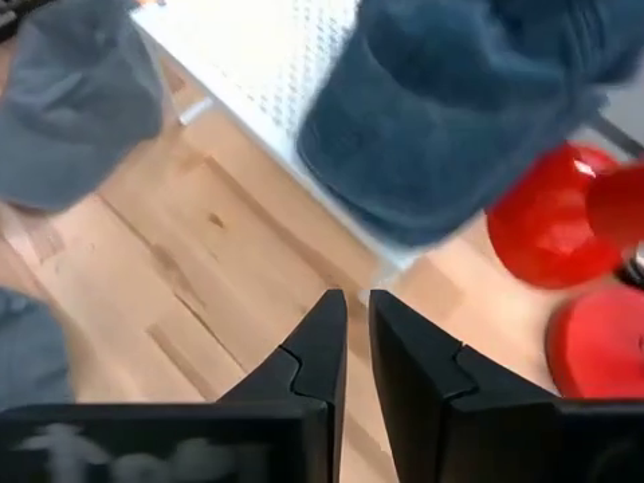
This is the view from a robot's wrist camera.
larger camera distance pixel 275,32 or pixel 526,110: pixel 275,32
nearer of pixel 615,379 and pixel 471,173: pixel 471,173
pixel 264,108 distance from lens (cm): 36.5
